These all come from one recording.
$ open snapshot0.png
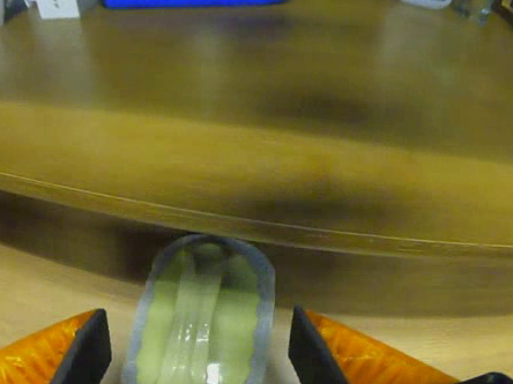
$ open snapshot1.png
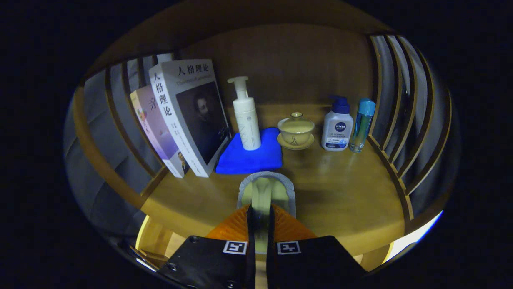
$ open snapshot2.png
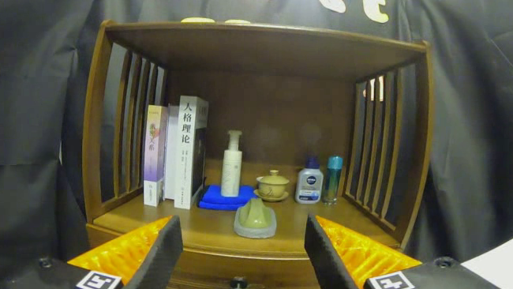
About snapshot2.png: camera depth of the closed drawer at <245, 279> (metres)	0.36
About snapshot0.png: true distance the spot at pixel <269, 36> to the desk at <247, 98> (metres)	0.08
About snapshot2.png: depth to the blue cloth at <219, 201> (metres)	0.55
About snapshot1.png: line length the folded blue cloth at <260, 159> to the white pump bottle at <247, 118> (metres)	0.10
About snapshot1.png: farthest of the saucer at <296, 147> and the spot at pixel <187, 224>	saucer at <296, 147>
